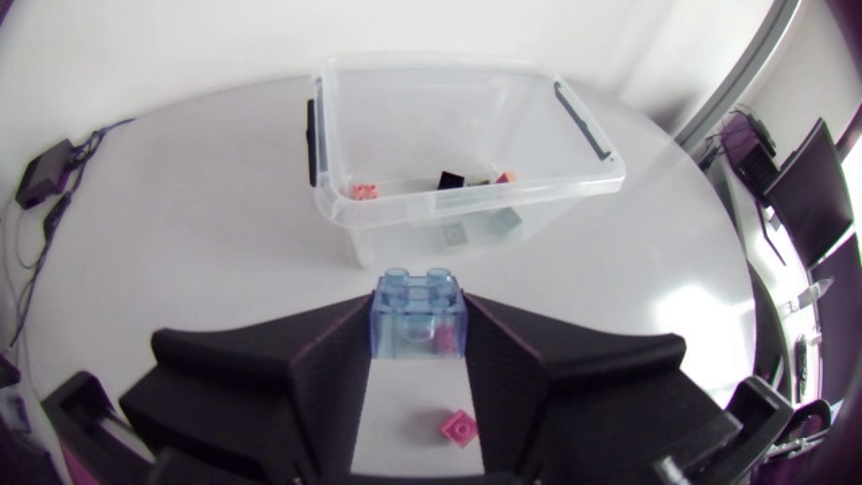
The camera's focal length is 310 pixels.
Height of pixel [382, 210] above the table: 17.2 centimetres.
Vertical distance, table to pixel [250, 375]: 28.7 centimetres.
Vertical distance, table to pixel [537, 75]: 16.3 centimetres.
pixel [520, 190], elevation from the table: 17.4 centimetres.
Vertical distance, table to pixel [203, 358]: 28.8 centimetres.
